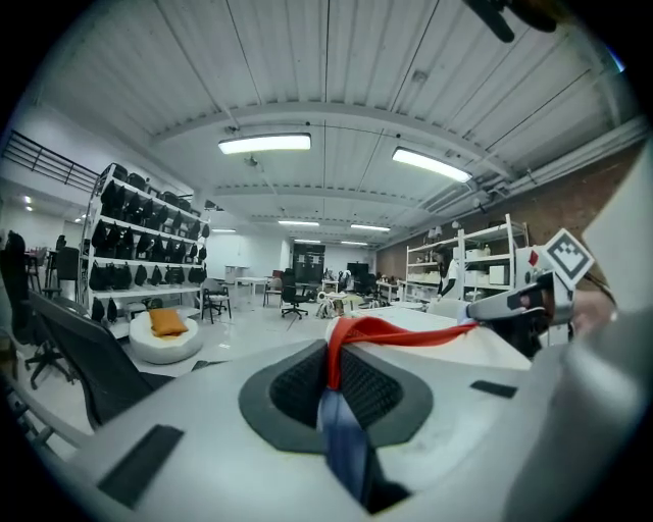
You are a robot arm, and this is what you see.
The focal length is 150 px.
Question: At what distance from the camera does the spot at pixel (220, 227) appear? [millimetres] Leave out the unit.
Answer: 4251

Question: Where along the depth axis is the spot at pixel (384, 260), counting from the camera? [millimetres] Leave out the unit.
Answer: 5457

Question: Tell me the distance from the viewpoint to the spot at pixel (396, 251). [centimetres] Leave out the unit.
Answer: 513.7

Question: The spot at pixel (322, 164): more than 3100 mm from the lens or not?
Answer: No.

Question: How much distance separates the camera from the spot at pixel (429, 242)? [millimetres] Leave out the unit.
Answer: 3529

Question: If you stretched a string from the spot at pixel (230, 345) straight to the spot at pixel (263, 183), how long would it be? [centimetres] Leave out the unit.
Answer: 320.4

